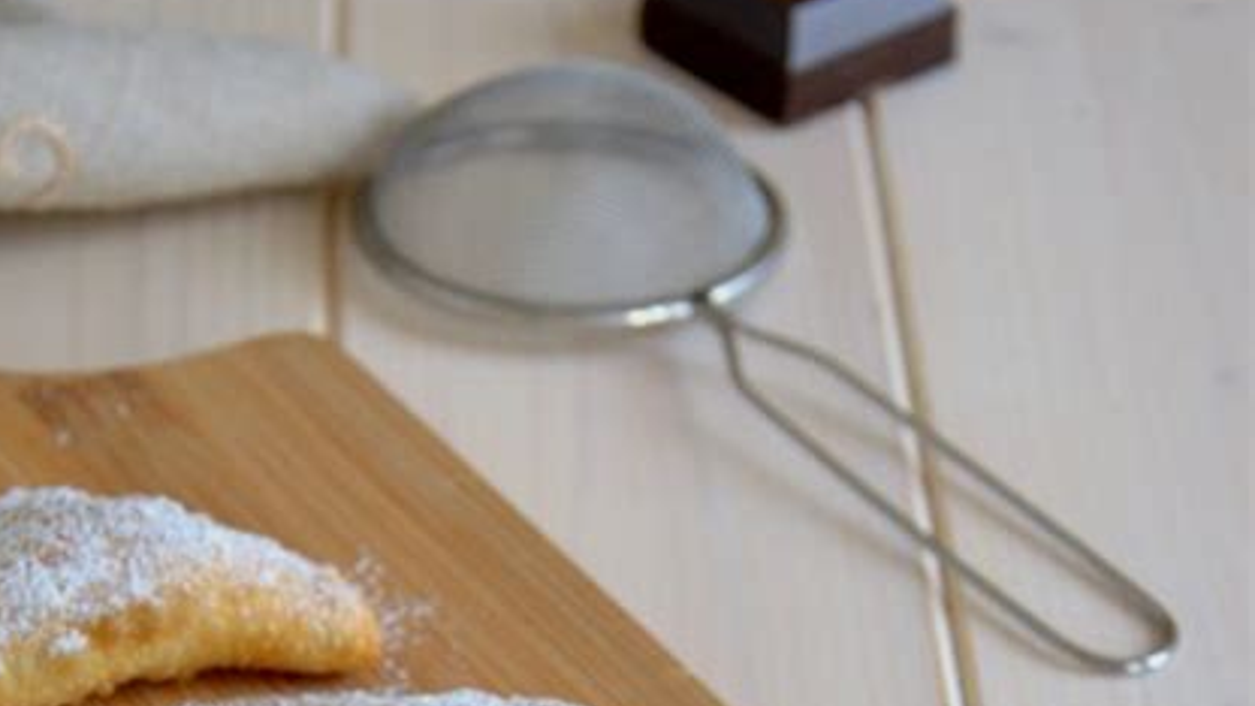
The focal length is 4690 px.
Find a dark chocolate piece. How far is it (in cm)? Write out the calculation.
Location: (797, 13)
Edges: (644, 10), (954, 16)
Apparent size = sqrt((954 - 644)^2 + (16 - 10)^2) = 310 px
Actual size: about 5.3 cm
Depth = focal length * actual size / apparent size = 4690 * 5.3 / 310 = 80.2 cm
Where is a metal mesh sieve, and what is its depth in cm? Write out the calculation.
Location: (653, 254)
Edges: (429, 110), (1178, 635)
Apparent size = sqrt((1178 - 429)^2 + (635 - 110)^2) = 915 px
Actual size: about 14.8 cm
Depth = focal length * actual size / apparent size = 4690 * 14.8 / 915 = 75.9 cm
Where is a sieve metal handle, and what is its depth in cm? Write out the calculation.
Location: (972, 469)
Edges: (701, 306), (1166, 662)
Apparent size = sqrt((1166 - 701)^2 + (662 - 306)^2) = 586 px
Actual size: about 8.6 cm
Depth = focal length * actual size / apparent size = 4690 * 8.6 / 586 = 68.8 cm
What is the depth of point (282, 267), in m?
0.760
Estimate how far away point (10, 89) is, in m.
0.750
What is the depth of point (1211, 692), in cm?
67.5
